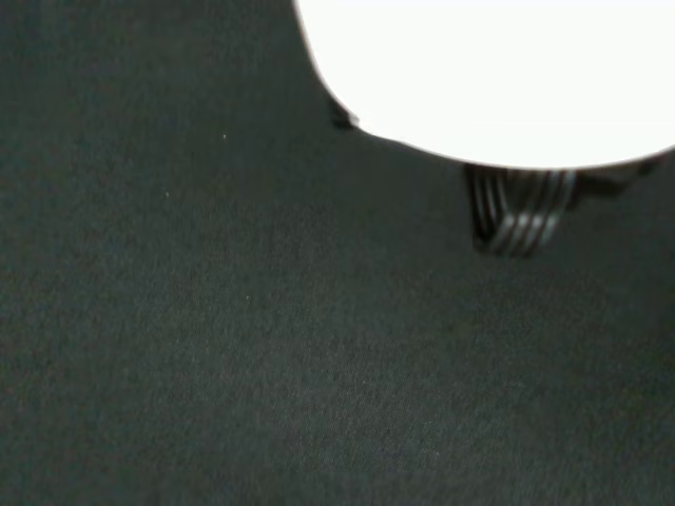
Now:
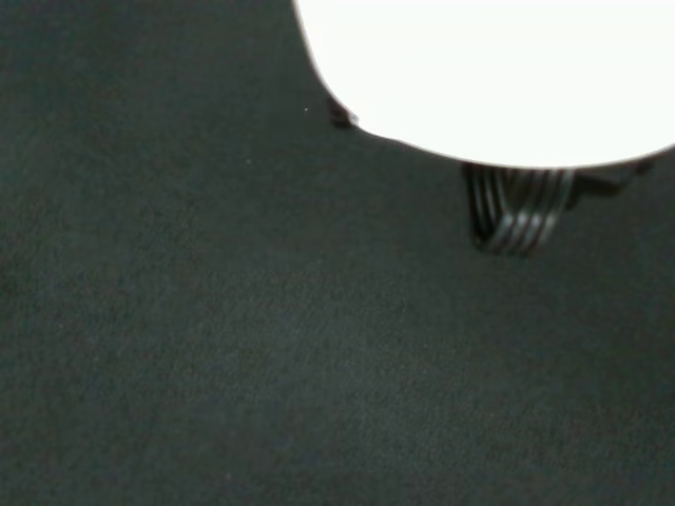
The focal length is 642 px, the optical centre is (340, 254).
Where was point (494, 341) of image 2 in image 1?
[435, 374]
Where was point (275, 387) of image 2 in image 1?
[208, 432]
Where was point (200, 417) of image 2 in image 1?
[131, 468]
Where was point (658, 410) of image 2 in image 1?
[614, 443]
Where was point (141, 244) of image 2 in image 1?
[60, 286]
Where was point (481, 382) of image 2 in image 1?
[424, 419]
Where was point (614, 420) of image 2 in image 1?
[567, 454]
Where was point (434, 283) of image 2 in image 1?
[368, 315]
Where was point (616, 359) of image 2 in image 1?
[566, 390]
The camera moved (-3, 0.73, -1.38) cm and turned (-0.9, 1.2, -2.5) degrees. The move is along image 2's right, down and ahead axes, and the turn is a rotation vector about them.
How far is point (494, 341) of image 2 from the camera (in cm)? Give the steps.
In image 1: (435, 374)
Lens distortion: small
Corrected for the turn = (435, 374) rotated by (0.9, -1.2, 2.5) degrees = (416, 367)
Disparity in x = 416 - 494 = -78 px
Pixels from centre = 416 - 340 = 76 px
Depth = (focal length * move right - pixels from centre * move ahead) / disparity = (642 * (-3) - 76 * (-1.38)) / (-78) = (-1926 - (-104.88)) / (-78) = -1821.12 / (-78) = 23.3 cm
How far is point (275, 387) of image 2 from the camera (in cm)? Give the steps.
In image 1: (208, 432)
Lens distortion: small
Corrected for the turn = (208, 432) rotated by (0.9, -1.2, 2.5) degrees = (187, 416)
Disparity in x = 187 - 275 = -88 px
Pixels from centre = 187 - 340 = -153 px
Depth = (focal length * move right - pixels from centre * move ahead) / disparity = (642 * (-3) - (-153) * (-1.38)) / (-88) = (-1926 - 211.14) / (-88) = -2137.14 / (-88) = 24.3 cm
